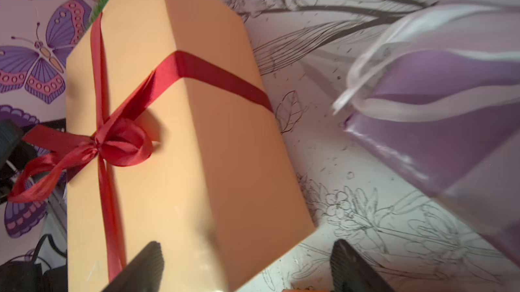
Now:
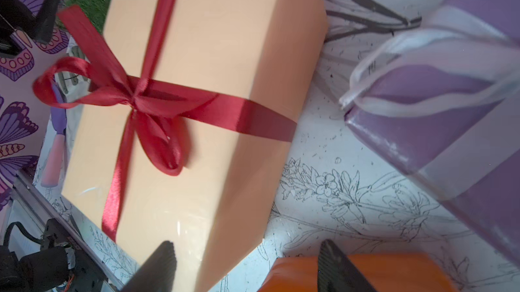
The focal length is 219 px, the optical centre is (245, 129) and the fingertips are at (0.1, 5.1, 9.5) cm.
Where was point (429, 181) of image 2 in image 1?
[460, 206]
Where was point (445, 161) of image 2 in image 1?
[483, 178]
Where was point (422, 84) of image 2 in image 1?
[440, 78]
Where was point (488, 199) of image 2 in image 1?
out of view
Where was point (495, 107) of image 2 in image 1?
out of view
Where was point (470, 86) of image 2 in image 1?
[511, 75]
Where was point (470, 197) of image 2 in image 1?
out of view
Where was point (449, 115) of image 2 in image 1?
[483, 116]
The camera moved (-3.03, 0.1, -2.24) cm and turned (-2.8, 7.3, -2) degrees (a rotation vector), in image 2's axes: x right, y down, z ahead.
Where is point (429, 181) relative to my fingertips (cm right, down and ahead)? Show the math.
In image 1: (460, 206)
Lens distortion: small
Corrected for the turn = (460, 206) rotated by (2.8, -7.3, 2) degrees = (406, 193)
Shift in x = 406 - 429 = -23 px
Pixels from centre = 406 - 245 = 161 px
Depth = (focal length * move right - pixels from centre * move ahead) / shift = (219 * (-3.03) - 161 * (-2.24)) / (-23) = (-663.57 - (-360.64)) / (-23) = -302.93 / (-23) = 13.2 cm
Right of the camera = (x - centre x) * depth / focal length = (429 - 245) * 13.2 / 219 = 11.1 cm
Down from the camera = (y - centre y) * depth / focal length = (181 - 129) * 13.2 / 219 = 3.1 cm
Offset = (right, down, depth) - fingertips = (11.1, 3.1, 13.2) - (0.1, 5.1, 9.5) = (11.0, -2.0, 3.7) cm
Is that point where the fingertips would close? no
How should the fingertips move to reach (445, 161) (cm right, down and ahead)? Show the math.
In image 1: (483, 178)
Lens distortion: small
Corrected for the turn = (483, 178) rotated by (2.8, -7.3, 2) degrees = (426, 169)
Shift in x = 426 - 445 = -19 px
Pixels from centre = 426 - 245 = 181 px
Depth = (focal length * move right - pixels from centre * move ahead) / shift = (219 * (-3.03) - 181 * (-2.24)) / (-19) = (-663.57 - (-405.44)) / (-19) = -258.13 / (-19) = 13.6 cm
Right of the camera = (x - centre x) * depth / focal length = (445 - 245) * 13.6 / 219 = 12.4 cm
Down from the camera = (y - centre y) * depth / focal length = (161 - 129) * 13.6 / 219 = 2.0 cm
Offset = (right, down, depth) - fingertips = (12.4, 2.0, 13.6) - (0.1, 5.1, 9.5) = (12.3, -3.1, 4.1) cm
Is that point where the fingertips would close? no
